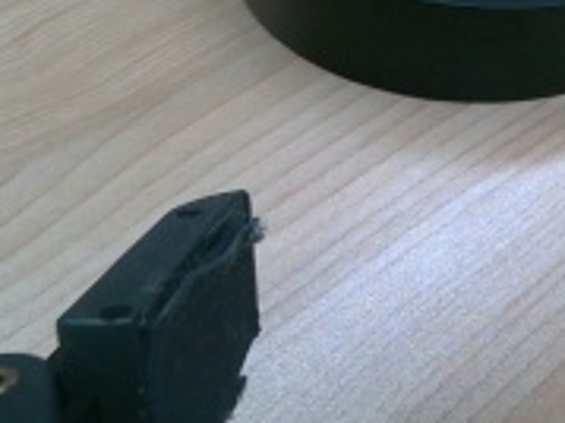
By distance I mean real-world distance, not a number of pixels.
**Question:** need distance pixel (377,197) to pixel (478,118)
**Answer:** about 37 millimeters

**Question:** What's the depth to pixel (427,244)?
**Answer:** about 151 millimeters

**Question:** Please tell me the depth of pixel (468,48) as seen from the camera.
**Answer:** about 161 millimeters

